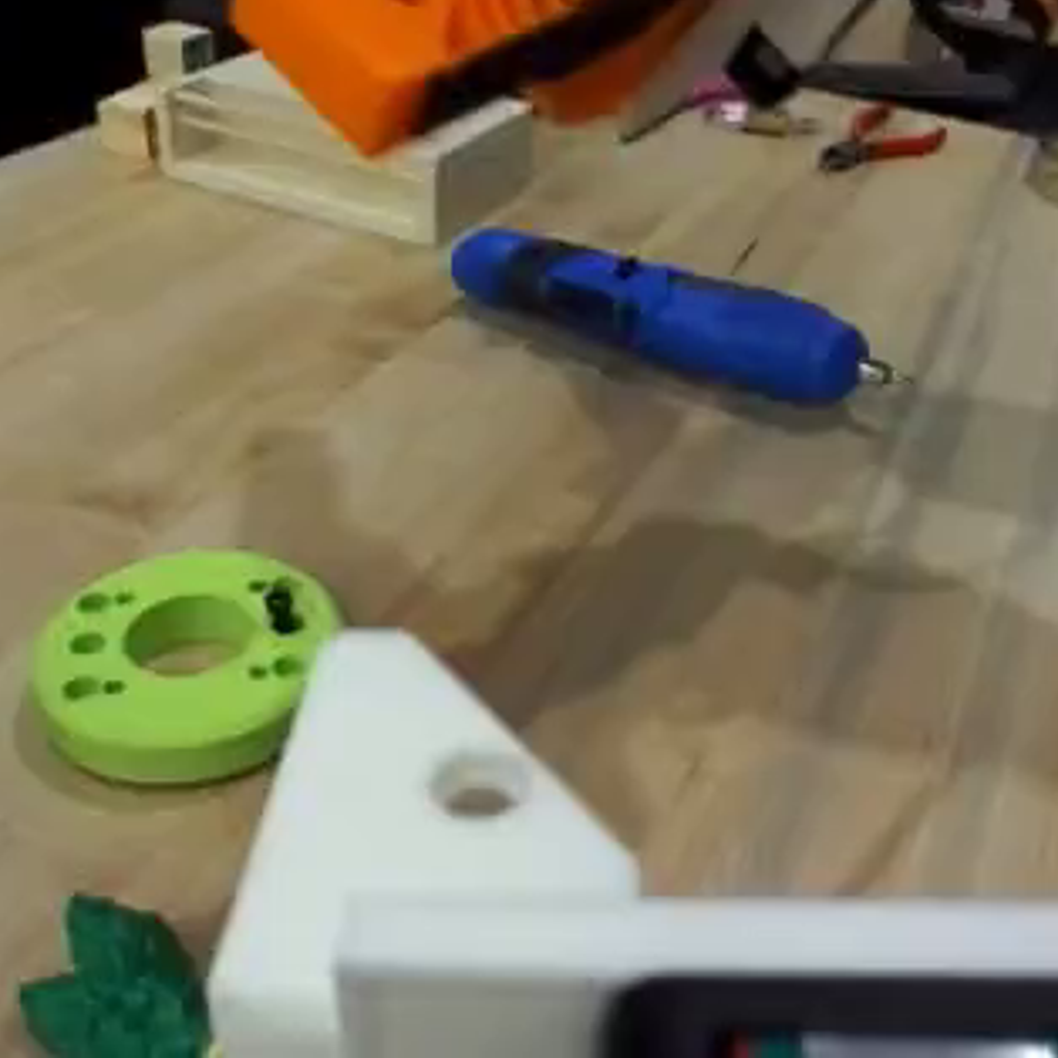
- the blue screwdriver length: 21.9 cm
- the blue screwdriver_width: 4.3 cm
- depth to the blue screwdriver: 54.0 cm
